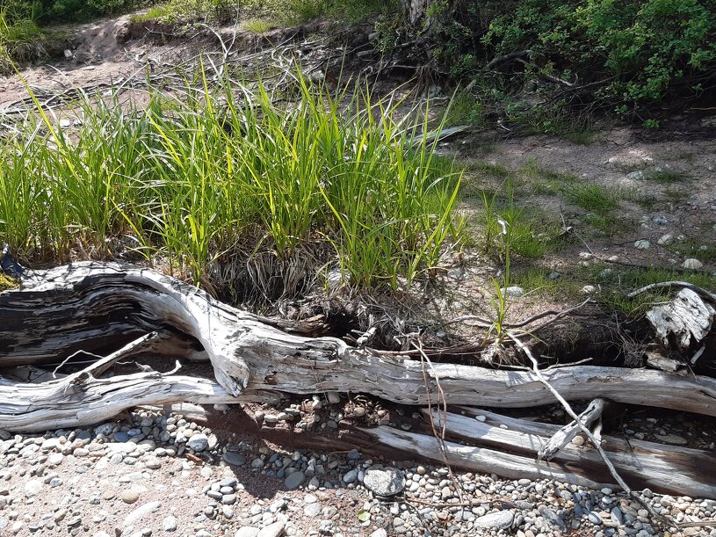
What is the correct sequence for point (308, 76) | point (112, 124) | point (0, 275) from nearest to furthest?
1. point (0, 275)
2. point (112, 124)
3. point (308, 76)

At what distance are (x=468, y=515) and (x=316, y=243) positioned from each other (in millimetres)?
1737

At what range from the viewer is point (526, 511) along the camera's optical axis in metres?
2.98

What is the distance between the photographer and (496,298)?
3.83m

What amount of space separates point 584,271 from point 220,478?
228 centimetres

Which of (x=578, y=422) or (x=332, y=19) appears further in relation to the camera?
(x=332, y=19)

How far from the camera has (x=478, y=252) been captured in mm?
4231

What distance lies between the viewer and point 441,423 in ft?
10.8

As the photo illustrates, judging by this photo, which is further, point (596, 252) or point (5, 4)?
point (5, 4)

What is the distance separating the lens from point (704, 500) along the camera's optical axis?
9.91ft

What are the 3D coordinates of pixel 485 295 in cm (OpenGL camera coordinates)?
(69, -15, -385)

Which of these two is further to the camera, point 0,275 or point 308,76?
point 308,76

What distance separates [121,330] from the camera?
3894 millimetres

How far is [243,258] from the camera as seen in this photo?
3.99m

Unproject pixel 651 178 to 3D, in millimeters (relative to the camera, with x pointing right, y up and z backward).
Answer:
(2043, 626, -5018)

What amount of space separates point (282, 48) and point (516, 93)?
281 cm

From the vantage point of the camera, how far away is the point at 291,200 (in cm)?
389

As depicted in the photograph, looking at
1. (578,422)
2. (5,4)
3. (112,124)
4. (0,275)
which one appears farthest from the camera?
(5,4)

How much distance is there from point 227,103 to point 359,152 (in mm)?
954

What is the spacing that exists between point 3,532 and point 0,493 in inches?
9.4

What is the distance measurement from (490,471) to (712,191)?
2760 mm

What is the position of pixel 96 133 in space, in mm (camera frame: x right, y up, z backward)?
(-1640, 848, -4277)

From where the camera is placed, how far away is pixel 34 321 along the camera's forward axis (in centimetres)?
366
